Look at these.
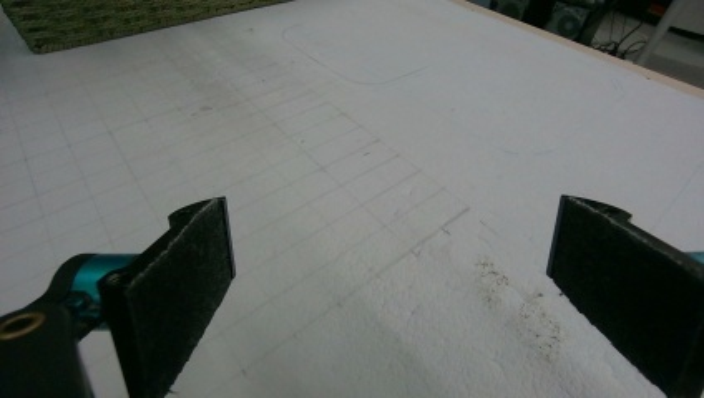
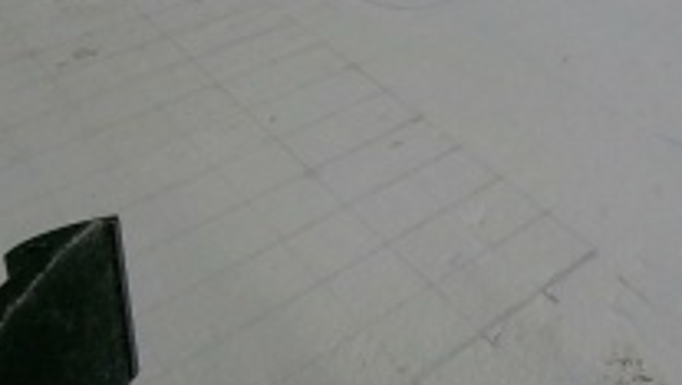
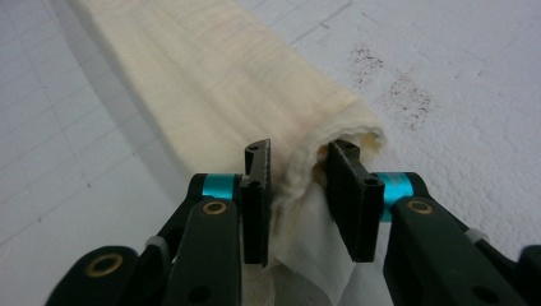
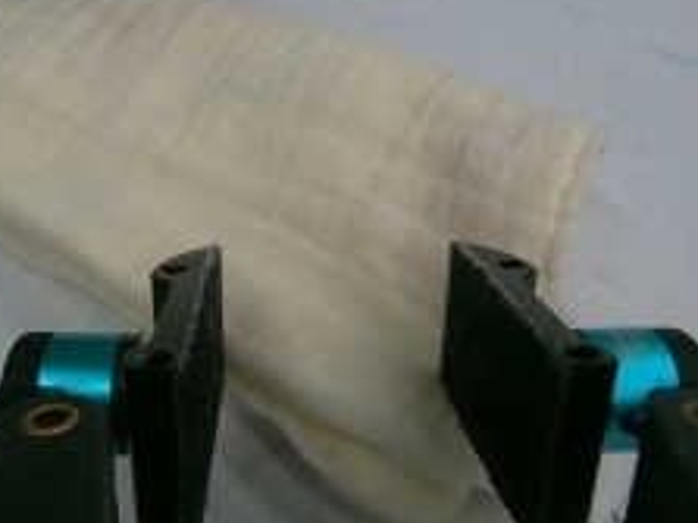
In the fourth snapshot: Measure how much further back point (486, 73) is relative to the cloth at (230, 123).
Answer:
3.3 centimetres
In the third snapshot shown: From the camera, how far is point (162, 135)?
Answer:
13.4 centimetres
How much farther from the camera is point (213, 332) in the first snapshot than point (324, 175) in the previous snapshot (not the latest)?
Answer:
5.7 centimetres
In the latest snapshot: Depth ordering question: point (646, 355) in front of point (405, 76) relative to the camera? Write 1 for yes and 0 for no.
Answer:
1
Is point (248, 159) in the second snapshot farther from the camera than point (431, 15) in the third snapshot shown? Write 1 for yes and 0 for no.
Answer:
1
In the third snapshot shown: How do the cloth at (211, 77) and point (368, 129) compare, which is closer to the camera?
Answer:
point (368, 129)
